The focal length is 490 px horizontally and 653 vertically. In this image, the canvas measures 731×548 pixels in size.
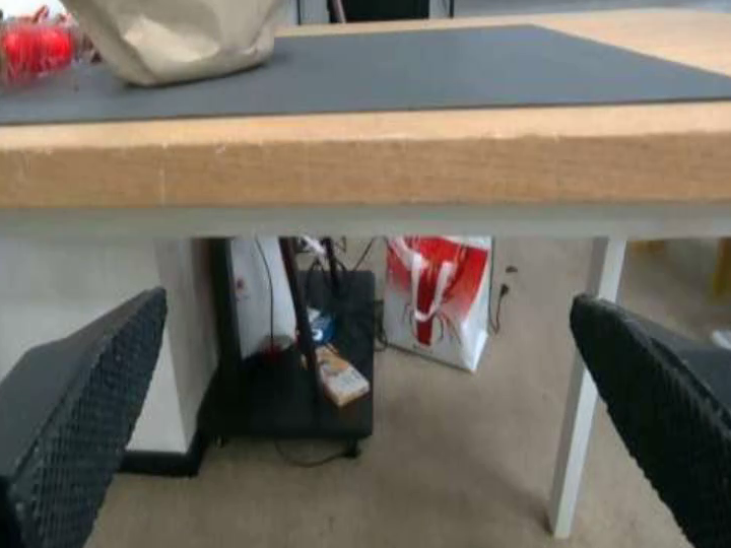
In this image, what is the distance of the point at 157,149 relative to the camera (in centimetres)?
19.4

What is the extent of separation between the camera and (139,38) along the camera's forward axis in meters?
0.274

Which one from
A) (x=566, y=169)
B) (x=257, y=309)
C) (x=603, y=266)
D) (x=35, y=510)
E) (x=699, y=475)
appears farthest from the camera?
(x=257, y=309)

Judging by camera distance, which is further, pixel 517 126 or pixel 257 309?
pixel 257 309

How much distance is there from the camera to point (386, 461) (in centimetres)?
114.1

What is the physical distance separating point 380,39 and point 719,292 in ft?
5.698

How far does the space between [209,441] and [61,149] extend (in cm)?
107.0

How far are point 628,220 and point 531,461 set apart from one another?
1040 millimetres

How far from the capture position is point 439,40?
1.591ft

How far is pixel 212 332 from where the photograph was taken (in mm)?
1241

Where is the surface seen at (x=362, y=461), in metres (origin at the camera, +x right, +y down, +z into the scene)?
(-0.009, 0.326, 1.140)

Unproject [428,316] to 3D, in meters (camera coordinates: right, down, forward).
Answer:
(0.170, 0.089, 1.382)

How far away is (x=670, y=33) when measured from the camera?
0.425m

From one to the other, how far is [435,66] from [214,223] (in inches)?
7.32

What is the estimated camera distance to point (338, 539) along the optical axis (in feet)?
3.202

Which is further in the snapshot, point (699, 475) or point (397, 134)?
point (397, 134)

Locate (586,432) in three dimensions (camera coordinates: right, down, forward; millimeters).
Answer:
(388, 212, 903)

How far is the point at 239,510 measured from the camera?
40.27 inches

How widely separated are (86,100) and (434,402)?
113.9 centimetres

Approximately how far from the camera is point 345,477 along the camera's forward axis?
110.0 centimetres

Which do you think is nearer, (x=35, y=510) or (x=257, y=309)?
(x=35, y=510)

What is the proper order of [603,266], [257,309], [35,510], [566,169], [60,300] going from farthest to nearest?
1. [257,309]
2. [60,300]
3. [603,266]
4. [566,169]
5. [35,510]

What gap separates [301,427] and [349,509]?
179 mm
